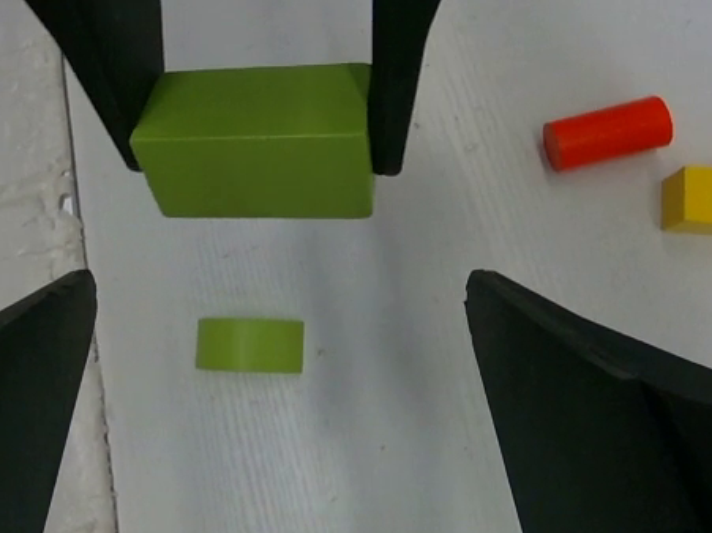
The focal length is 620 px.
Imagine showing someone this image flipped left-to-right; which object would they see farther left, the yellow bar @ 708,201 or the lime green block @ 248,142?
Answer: the yellow bar
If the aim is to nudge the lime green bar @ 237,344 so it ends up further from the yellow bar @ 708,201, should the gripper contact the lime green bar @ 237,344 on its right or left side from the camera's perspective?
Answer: right
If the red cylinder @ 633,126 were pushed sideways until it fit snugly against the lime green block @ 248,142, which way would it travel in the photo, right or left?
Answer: left
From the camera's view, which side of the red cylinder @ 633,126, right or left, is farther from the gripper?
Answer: right
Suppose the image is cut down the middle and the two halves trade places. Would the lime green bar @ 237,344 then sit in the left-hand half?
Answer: no
